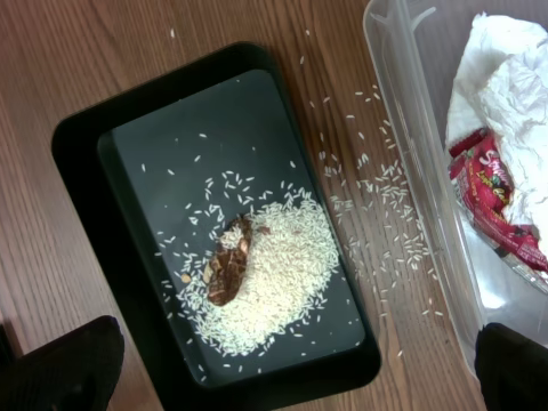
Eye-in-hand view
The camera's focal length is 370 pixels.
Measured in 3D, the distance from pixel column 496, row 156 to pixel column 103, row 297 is 349mm.
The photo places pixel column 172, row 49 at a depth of 305mm.
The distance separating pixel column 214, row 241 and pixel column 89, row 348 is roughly 237mm.
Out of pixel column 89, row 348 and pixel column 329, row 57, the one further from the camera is pixel column 329, row 57.
